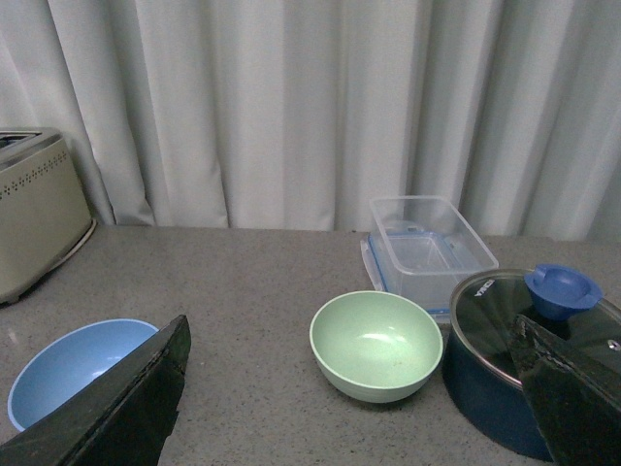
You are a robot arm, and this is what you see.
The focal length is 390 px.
Prompt: Between the point at (573, 68) and the point at (165, 289), how far is it? [centimetres] Round it.
Response: Around 68 cm, point to point.

Prompt: Between the point at (485, 444) and the point at (368, 371), how far is it? [centimetres] Round it.
Response: Around 13 cm, point to point.

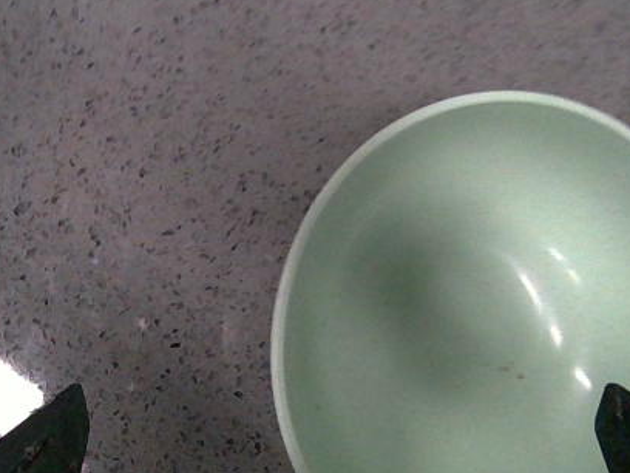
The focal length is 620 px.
Prompt: Between the point at (507, 456) and the point at (499, 322), how far is it? [centimetres] Round it.
Response: Around 4 cm, point to point.

Prompt: Between the point at (50, 16) and the point at (536, 337), how far is it? [centimetres] Round it.
Response: Around 19 cm, point to point.

